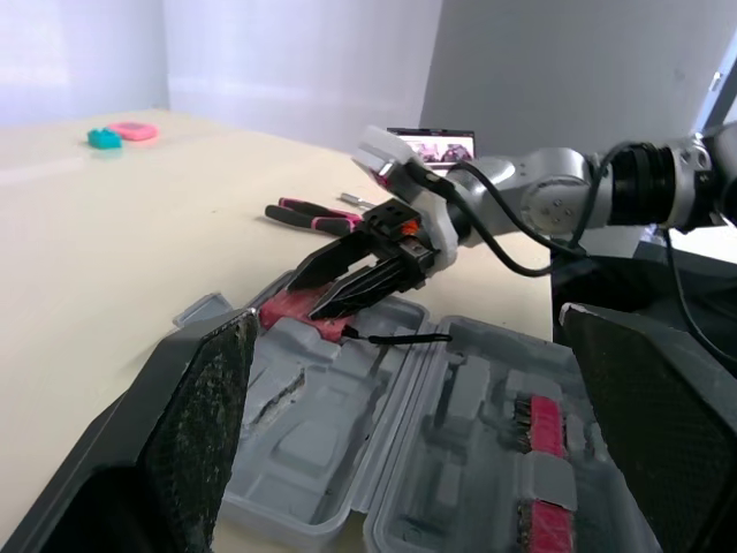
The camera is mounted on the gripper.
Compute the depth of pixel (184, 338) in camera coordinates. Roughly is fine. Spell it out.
eight centimetres
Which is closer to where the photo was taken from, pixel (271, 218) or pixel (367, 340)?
pixel (367, 340)
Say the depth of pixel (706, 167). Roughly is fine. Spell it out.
thirty centimetres
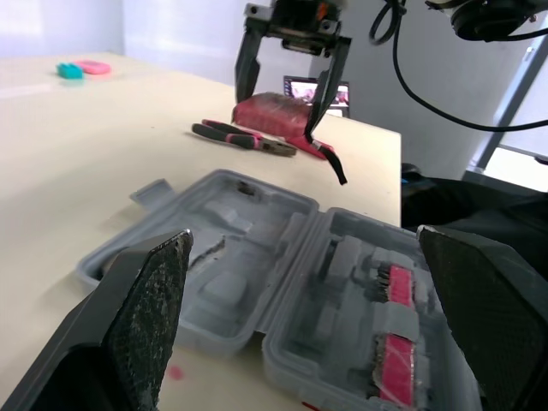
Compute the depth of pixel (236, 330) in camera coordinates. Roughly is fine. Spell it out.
nineteen centimetres
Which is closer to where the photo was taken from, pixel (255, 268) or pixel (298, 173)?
pixel (255, 268)
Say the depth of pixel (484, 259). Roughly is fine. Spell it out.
seven centimetres
